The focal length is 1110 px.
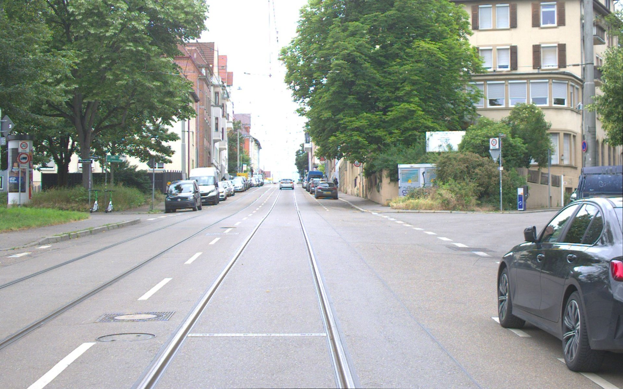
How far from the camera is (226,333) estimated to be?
429 inches

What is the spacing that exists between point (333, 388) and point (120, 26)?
188 ft

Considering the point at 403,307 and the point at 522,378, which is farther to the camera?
the point at 403,307

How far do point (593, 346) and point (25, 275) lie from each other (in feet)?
37.8

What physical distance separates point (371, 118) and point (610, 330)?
61.5 metres

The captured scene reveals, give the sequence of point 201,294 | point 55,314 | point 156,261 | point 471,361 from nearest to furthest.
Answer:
1. point 471,361
2. point 55,314
3. point 201,294
4. point 156,261

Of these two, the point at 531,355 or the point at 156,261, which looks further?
the point at 156,261

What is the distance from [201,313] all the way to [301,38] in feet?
215

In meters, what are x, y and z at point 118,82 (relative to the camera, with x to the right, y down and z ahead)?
(-9.46, -5.33, 55.04)

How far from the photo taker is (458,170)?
6263cm

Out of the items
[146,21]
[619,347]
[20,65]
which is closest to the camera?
[619,347]

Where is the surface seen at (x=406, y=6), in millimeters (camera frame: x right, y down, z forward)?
(6210, -11757, 71475)

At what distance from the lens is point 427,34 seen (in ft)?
245

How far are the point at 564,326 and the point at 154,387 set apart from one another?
12.2 feet

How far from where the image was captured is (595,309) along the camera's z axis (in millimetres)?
8316

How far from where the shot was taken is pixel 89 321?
11829 mm

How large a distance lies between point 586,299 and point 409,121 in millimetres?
61225

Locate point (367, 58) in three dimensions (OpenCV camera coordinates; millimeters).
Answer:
(3669, -8319, 70480)

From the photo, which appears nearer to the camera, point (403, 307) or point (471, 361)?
point (471, 361)

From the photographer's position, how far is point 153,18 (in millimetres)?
54339

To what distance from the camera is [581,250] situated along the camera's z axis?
9.52 meters

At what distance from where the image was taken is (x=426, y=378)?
8485 millimetres

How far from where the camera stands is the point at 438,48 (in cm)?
7064
